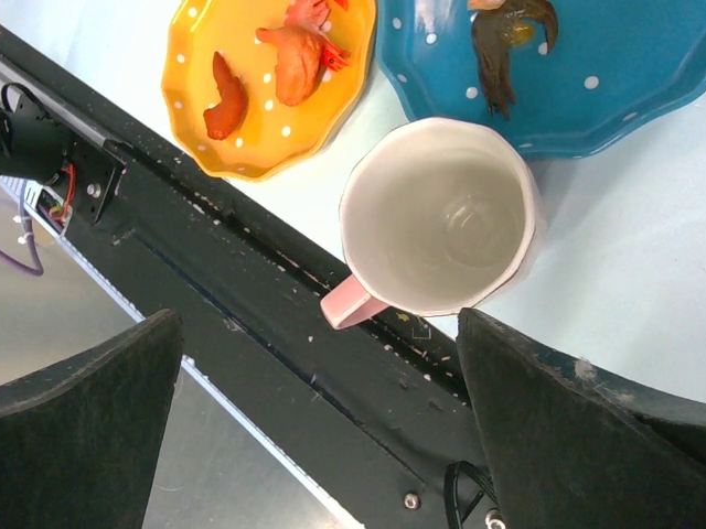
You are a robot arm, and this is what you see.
the mug side-to-side offset from the fingertips:
Right 69 millimeters
the mug along-axis offset from fingertips:
122 millimeters
